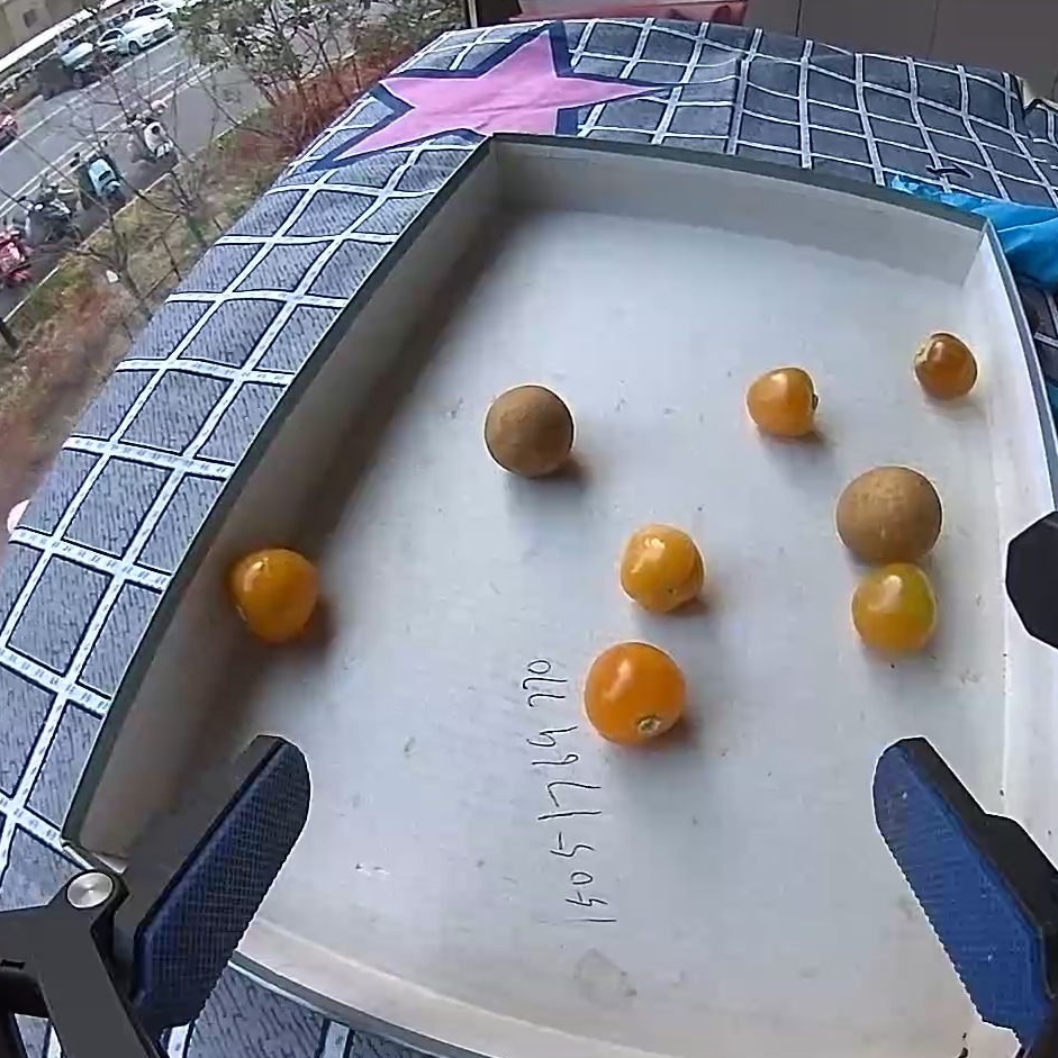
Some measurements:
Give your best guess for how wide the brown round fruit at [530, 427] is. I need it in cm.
2.3 cm
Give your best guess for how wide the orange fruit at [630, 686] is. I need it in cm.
2.1 cm
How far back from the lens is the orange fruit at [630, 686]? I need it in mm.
139 mm
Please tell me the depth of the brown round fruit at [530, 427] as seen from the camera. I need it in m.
0.176 m
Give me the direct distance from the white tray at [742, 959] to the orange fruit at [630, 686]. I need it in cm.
6.4 cm
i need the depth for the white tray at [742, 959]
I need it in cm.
12.4 cm
